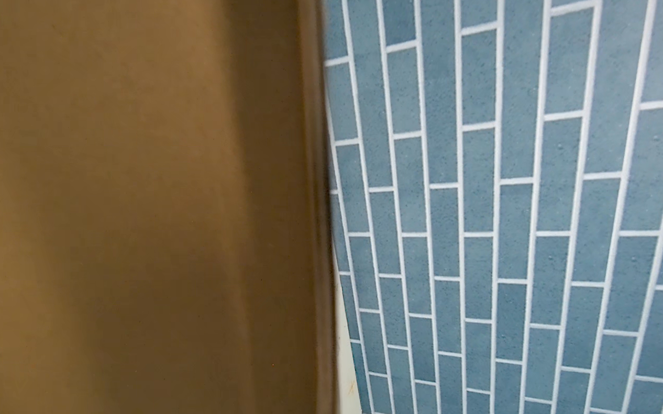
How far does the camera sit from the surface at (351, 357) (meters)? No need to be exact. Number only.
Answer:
0.56
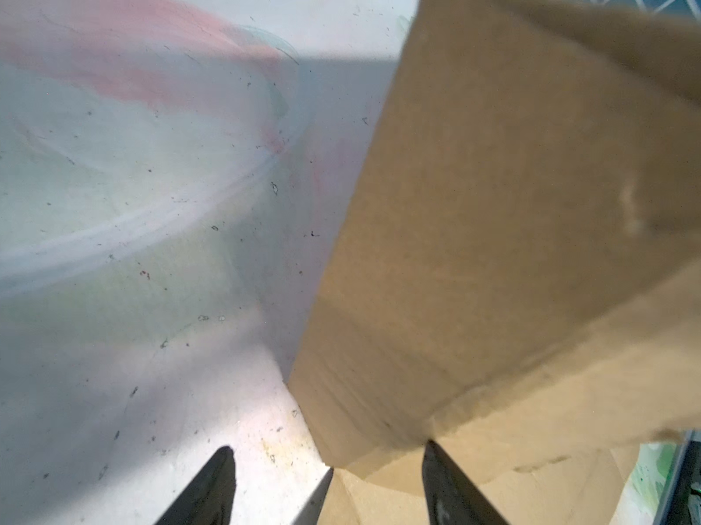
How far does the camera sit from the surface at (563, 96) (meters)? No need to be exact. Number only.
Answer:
0.05
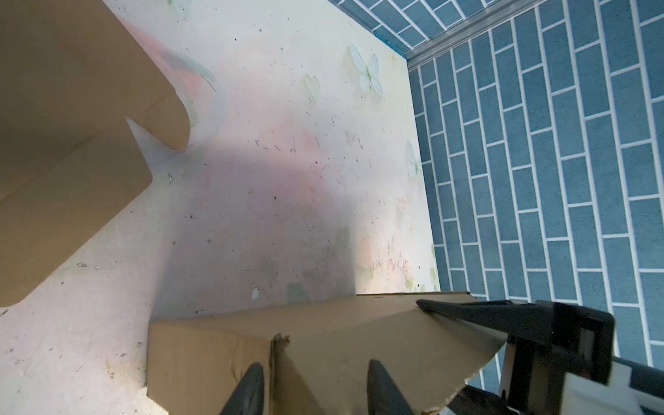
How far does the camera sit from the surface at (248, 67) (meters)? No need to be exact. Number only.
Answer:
0.31
